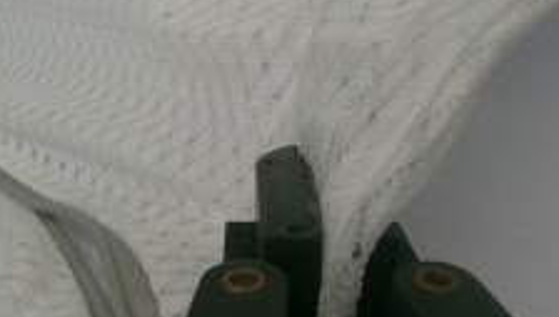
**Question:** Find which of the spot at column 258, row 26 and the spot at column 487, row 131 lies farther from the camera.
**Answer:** the spot at column 258, row 26

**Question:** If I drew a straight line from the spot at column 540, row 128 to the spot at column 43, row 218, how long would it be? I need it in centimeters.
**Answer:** about 14.9 cm

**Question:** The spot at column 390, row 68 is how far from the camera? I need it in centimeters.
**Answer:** about 11.7 cm

